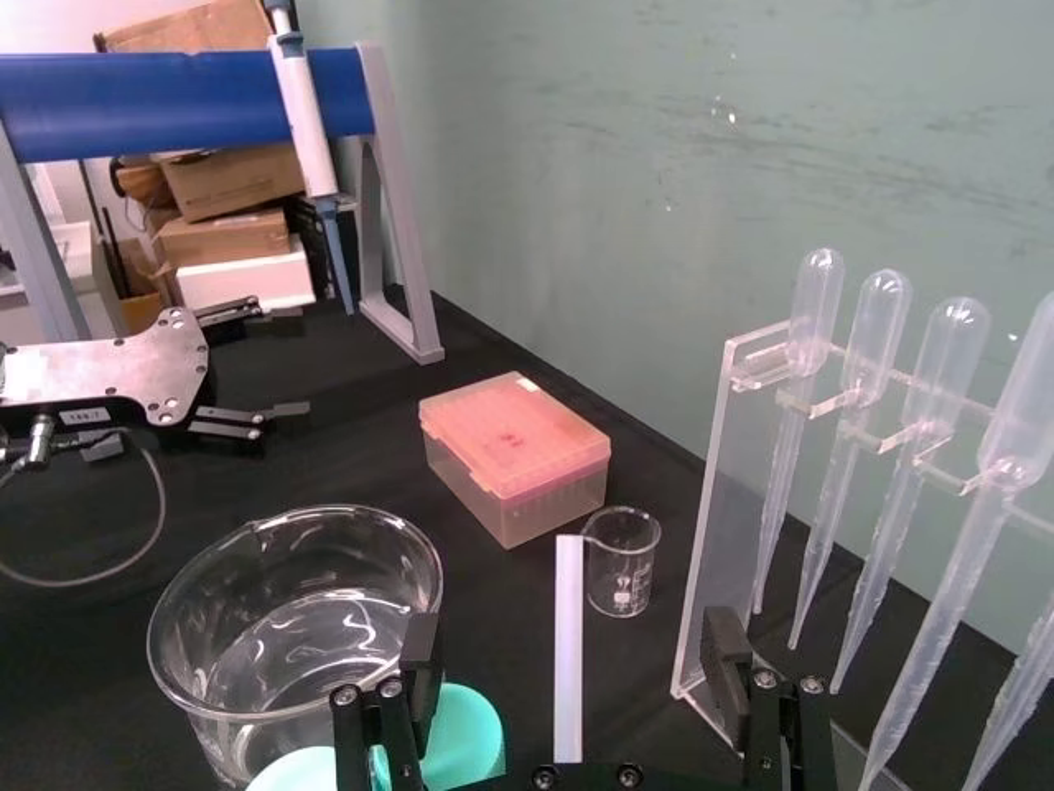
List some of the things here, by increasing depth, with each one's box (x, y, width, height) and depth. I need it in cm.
1. plastic transfer pipette: [860, 293, 194, 498], 15.9 cm
2. plastic transfer pipette: [830, 297, 160, 397], 16.3 cm
3. plastic transfer pipette: [962, 595, 92, 196], 17.9 cm
4. plastic transfer pipette: [789, 270, 122, 379], 18.2 cm
5. plastic transfer pipette: [751, 249, 92, 364], 20.3 cm
6. clear acrylic rack: [670, 321, 384, 470], 22.9 cm
7. small glass beaker: [581, 506, 81, 112], 36.7 cm
8. pink plastic box: [420, 372, 191, 177], 39.4 cm
9. cardboard box: [96, 0, 176, 53], 144.8 cm
10. cardboard box: [161, 143, 144, 79], 160.4 cm
11. cardboard box: [158, 209, 132, 60], 160.8 cm

